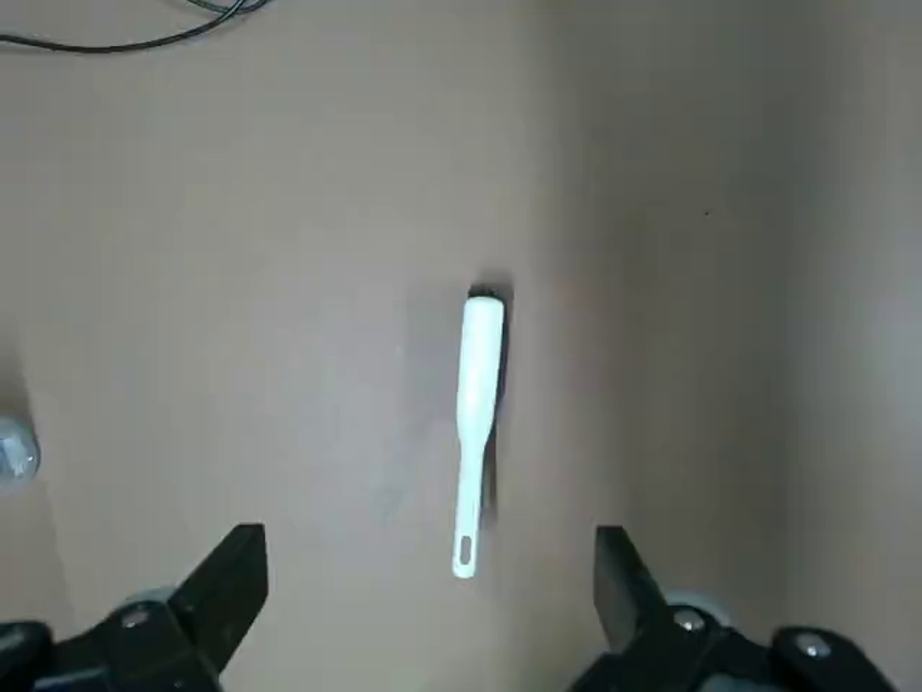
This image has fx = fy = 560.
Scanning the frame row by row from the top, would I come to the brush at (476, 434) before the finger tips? yes
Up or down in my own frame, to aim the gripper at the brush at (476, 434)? down
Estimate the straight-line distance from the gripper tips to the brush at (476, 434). 0.407 meters
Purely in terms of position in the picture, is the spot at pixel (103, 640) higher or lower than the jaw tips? lower
